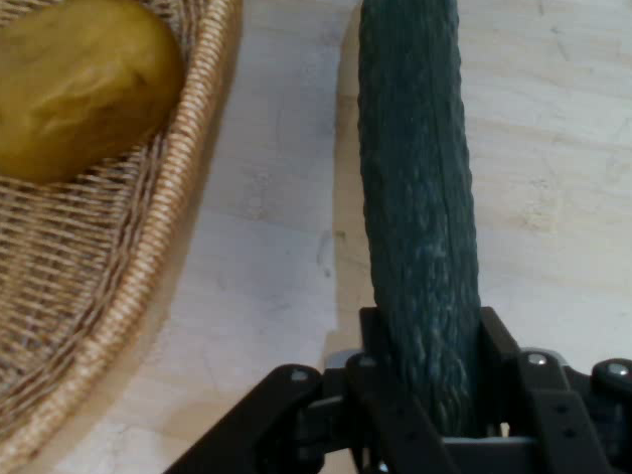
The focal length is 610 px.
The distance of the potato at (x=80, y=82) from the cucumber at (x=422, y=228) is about 0.15 m.
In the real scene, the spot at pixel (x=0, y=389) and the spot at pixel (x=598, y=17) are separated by 0.31 m, point to point.
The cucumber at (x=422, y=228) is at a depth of 0.16 m.
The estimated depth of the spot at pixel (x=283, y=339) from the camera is 0.26 m.
